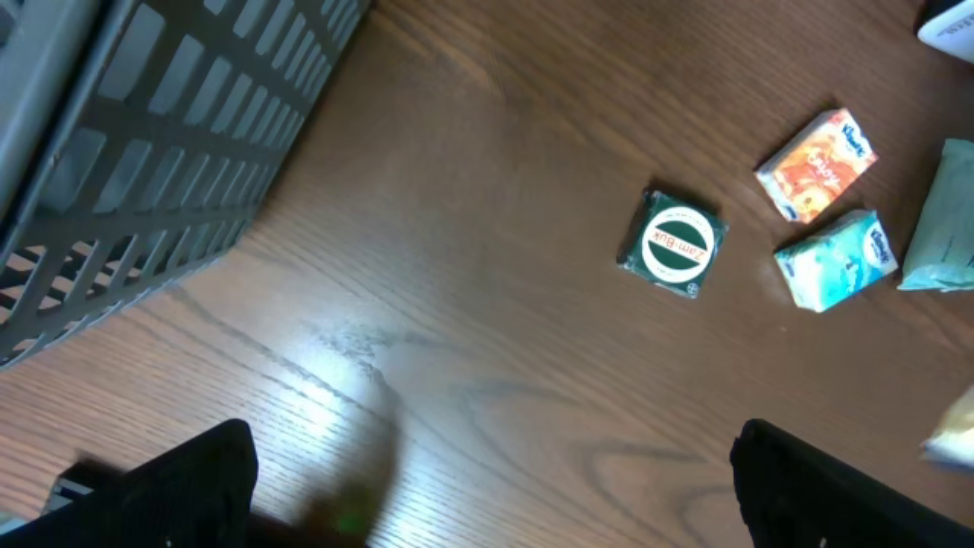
Input: In the wrist cam view, is the grey basket located at <177, 113> up or down from where the gripper points, and by how much? Reply in plain English.
Output: 4.8 cm up in the wrist view.
Input: Give the distance from the end effector fingertips to the round label located at <677, 236>. Reply in plain English.
Output: My estimate: 30.7 cm.
Input: Tell me the sideways distance I'd have to cover to line up with the grey basket located at <177, 113>. Reply in plain English.
Output: Around 10.9 cm to the left.
Input: Is the gripper going to be short of the grey basket located at <177, 113> even after moving 30 cm in the direction it points? Answer yes or no.
Output: No
